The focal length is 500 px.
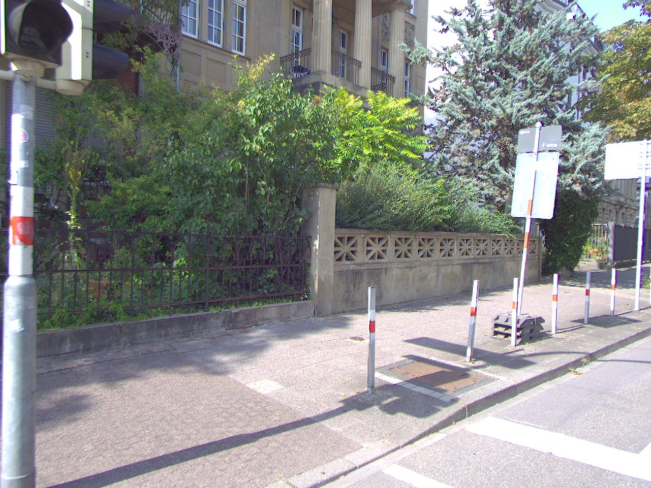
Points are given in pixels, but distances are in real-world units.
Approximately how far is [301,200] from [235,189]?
4.07 ft

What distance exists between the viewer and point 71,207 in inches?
342

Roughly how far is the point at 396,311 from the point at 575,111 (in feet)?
36.1

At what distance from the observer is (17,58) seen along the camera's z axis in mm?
2353

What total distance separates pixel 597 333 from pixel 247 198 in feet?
18.7

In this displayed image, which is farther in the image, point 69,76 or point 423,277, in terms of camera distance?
point 423,277

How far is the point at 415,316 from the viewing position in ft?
27.8

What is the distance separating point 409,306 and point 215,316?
4.11m

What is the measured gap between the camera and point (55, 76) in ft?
8.65

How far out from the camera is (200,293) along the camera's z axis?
6.55 metres

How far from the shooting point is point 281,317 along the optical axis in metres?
7.41

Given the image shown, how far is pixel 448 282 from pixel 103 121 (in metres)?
7.69

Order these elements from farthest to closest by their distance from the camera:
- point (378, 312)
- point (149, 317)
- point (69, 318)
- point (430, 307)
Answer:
point (430, 307), point (378, 312), point (149, 317), point (69, 318)

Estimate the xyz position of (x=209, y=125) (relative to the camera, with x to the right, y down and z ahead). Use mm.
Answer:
(-1964, -1922, 8363)

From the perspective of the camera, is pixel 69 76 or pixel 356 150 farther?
pixel 356 150

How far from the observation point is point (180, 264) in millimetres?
7017

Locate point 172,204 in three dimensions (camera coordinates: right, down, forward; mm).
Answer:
(-2256, -550, 7256)

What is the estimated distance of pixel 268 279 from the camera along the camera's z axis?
7.54m

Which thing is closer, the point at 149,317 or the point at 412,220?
the point at 149,317

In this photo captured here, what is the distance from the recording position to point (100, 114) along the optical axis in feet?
26.0

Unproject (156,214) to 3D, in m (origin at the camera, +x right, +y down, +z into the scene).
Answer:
(-2.88, -0.49, 8.37)

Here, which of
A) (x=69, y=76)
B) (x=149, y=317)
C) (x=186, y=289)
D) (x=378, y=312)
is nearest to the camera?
(x=69, y=76)

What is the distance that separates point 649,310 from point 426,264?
4675 mm
